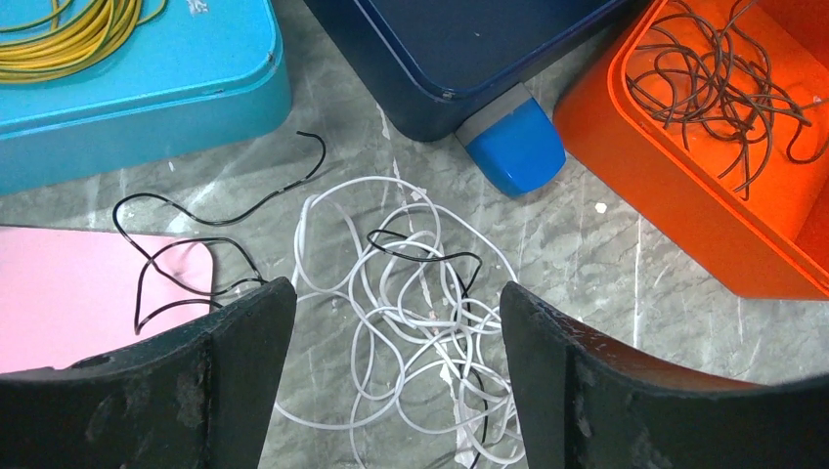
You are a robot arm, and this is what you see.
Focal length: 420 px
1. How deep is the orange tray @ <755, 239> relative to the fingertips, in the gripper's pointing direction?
About 55mm
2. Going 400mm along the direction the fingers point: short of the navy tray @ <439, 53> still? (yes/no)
No
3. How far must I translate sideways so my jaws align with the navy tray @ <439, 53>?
Right 19mm
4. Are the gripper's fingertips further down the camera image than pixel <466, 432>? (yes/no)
No
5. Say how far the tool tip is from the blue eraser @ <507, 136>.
About 116mm
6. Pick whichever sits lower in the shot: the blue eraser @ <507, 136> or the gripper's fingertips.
The gripper's fingertips
